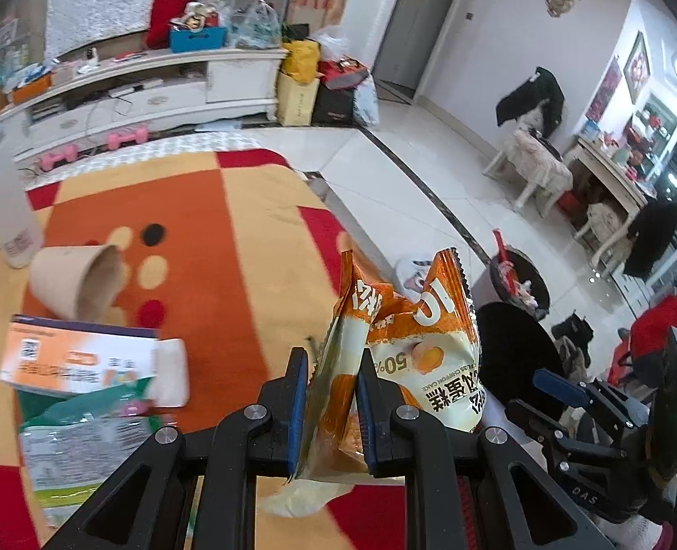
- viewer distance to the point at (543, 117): 1.63 m
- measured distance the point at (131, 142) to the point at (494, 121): 2.95 m
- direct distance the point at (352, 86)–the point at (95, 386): 2.02 m
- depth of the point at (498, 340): 0.41 m
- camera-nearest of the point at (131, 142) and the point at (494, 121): the point at (131, 142)
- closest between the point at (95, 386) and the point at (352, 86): the point at (95, 386)
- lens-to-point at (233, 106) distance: 1.44 m
